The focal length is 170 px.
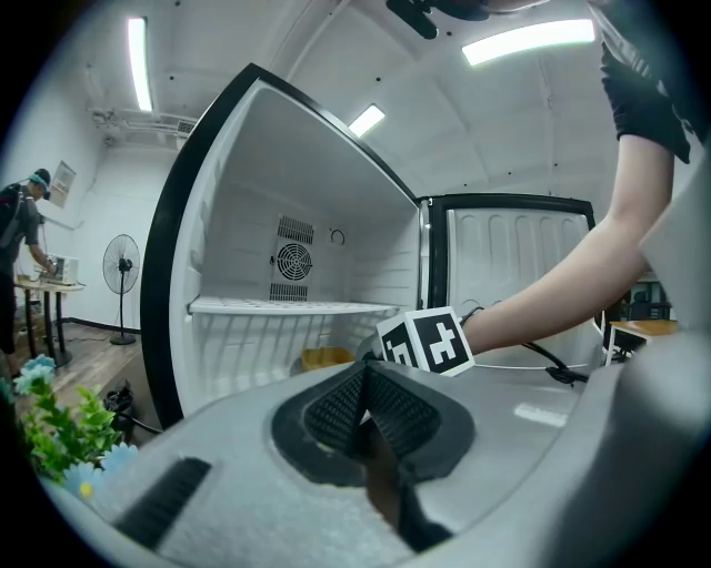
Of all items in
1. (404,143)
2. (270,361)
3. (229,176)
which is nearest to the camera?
(229,176)

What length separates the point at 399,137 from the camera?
7.744 feet

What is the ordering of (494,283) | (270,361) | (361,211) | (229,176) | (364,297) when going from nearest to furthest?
(229,176) → (494,283) → (270,361) → (361,211) → (364,297)

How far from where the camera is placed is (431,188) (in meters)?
3.703

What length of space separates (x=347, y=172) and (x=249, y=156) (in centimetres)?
16.0

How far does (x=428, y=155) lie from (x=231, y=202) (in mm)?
3744

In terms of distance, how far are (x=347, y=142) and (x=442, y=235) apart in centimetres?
25.0

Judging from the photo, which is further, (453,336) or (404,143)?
(404,143)

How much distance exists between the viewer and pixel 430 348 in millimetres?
128

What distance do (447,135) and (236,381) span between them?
3735mm

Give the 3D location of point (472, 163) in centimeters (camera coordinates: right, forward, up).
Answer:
(232.6, 261.9, 242.7)

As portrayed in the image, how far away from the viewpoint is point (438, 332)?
0.139m

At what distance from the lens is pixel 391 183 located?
28.5cm

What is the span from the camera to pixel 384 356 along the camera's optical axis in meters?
0.166

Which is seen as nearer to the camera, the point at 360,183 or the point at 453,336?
the point at 453,336

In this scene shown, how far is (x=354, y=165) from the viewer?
0.787 feet

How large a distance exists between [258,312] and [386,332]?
0.130m

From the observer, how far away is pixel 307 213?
14.75 inches

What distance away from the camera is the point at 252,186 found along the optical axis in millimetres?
269

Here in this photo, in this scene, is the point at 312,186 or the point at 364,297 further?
the point at 364,297

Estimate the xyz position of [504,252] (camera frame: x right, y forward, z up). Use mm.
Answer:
(295, 275, 60)

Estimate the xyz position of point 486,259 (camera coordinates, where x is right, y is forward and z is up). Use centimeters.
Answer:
(25.7, 29.1, 4.6)

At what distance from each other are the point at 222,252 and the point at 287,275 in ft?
0.444
